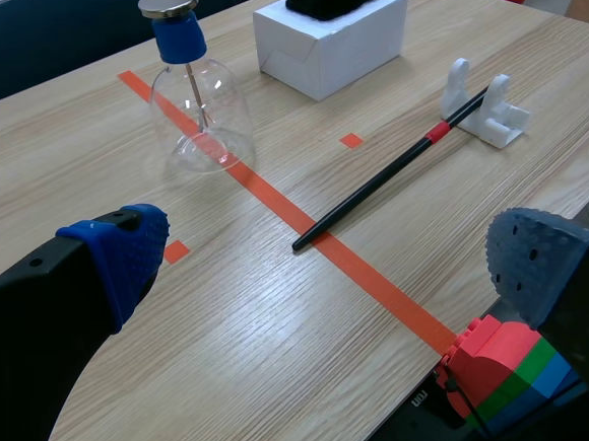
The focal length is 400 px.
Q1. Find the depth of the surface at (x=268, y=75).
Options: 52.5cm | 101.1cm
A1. 52.5cm

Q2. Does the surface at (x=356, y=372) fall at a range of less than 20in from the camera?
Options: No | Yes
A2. Yes

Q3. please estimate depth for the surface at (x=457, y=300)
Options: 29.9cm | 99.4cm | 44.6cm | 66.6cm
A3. 29.9cm

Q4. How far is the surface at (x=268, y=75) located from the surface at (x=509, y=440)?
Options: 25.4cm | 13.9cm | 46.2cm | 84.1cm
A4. 46.2cm

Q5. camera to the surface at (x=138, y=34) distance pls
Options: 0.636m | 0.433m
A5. 0.636m

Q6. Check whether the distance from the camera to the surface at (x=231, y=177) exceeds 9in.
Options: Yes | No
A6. Yes

